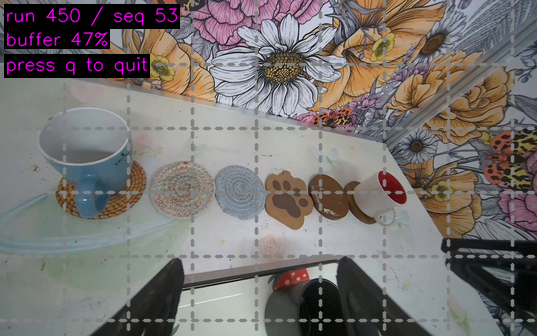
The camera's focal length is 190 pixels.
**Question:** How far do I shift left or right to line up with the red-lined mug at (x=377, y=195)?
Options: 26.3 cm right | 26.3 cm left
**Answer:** 26.3 cm right

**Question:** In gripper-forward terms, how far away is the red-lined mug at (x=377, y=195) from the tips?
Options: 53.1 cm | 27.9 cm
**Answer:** 27.9 cm

